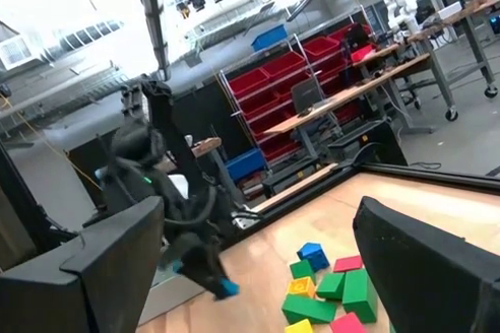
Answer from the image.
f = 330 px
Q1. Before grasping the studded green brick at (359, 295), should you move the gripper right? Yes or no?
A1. Yes

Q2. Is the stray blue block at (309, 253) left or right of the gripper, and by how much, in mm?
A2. right by 109

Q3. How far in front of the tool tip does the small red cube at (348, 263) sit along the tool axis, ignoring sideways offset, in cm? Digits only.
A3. 27.7

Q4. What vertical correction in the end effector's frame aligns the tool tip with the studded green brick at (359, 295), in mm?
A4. down by 229

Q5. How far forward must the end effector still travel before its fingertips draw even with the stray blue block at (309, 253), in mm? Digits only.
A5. 322

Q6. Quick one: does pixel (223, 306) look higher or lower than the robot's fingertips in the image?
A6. Lower

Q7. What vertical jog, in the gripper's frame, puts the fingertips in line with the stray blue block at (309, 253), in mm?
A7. down by 269

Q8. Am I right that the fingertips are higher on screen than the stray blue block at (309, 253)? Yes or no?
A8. Yes

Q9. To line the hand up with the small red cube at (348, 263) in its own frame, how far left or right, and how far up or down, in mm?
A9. right by 152 / down by 251

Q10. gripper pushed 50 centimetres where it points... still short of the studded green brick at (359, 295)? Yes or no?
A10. No

